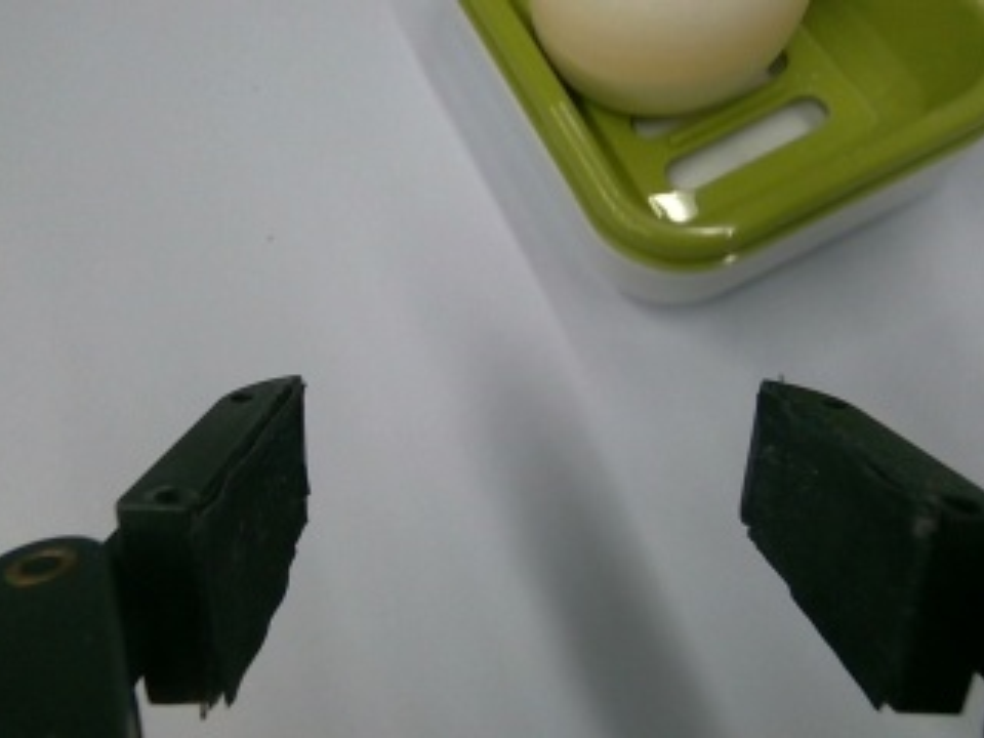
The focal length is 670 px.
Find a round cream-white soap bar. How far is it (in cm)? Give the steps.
Pixel: (662, 56)
Opposite edges: (548, 58), (776, 58)
Size in the image = 776 - 548 = 228 px
Real size ~ 5.0 cm
Depth = focal length * real size / size in the image = 670 * 5.0 / 228 = 14.7 cm
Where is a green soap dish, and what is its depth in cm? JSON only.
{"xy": [816, 173], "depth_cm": 12.8}
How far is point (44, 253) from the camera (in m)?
0.199
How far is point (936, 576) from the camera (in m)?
0.065
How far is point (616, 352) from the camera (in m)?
0.162
